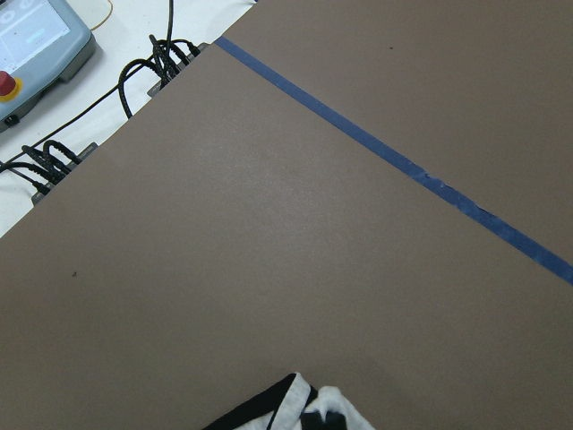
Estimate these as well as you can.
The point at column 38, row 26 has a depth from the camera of 559 mm.
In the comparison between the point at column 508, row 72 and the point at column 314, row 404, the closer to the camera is the point at column 314, row 404.
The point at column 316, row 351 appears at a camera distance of 246 mm.
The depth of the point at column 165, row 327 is 273 mm.
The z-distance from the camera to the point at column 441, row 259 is 252 mm.
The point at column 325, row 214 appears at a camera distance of 282 mm.
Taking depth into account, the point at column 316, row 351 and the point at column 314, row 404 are 39 mm apart.
